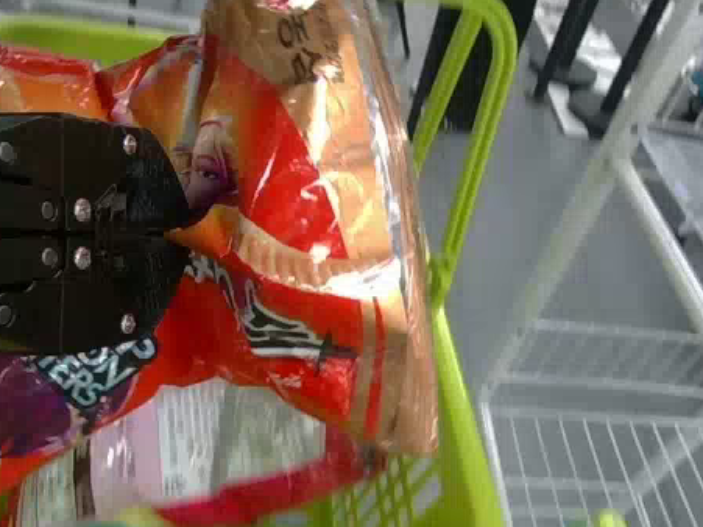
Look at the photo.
Say the depth of the spot at (x=624, y=113).
[a] 0.2 metres [b] 0.4 metres [c] 0.1 metres
Answer: [b] 0.4 metres
How far is the spot at (x=459, y=122) from me, looking through this camera?
[a] 14.1 metres [b] 2.2 metres [c] 7.5 metres [d] 4.0 metres
Answer: [b] 2.2 metres
What distance is the spot at (x=554, y=63) from the camera at?
[a] 1.2 metres [b] 2.5 metres
Answer: [b] 2.5 metres
Please tell me the depth of the spot at (x=552, y=142) as seen from the camera.
[a] 2.3 metres [b] 7.1 metres [c] 4.9 metres [d] 3.3 metres
Answer: [a] 2.3 metres
what's the real distance the spot at (x=533, y=75) to the spot at (x=91, y=164)
[a] 1.7 metres [b] 4.4 metres [c] 6.9 metres [d] 2.7 metres
Answer: [d] 2.7 metres
Quick one: depth of the spot at (x=533, y=75)?
[a] 1.9 metres [b] 2.6 metres
Answer: [b] 2.6 metres
Estimate depth: the spot at (x=677, y=282).
Answer: 0.3 metres
